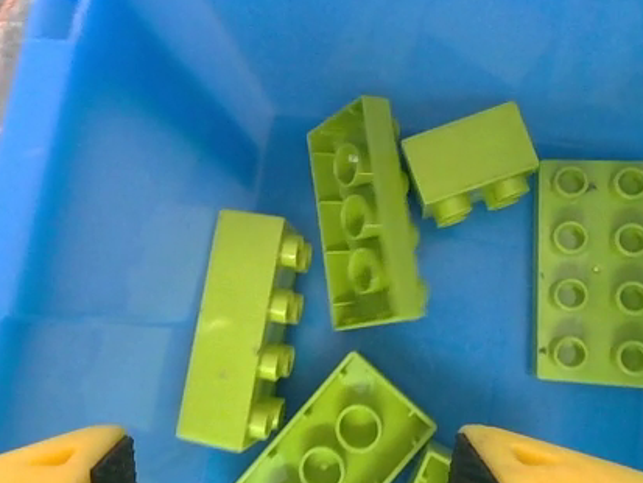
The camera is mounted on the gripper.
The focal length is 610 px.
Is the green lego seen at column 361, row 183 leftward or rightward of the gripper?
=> Right.
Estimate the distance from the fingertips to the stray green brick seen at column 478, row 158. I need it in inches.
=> 3.9 inches.
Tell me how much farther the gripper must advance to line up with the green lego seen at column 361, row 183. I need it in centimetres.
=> 9.2 centimetres.
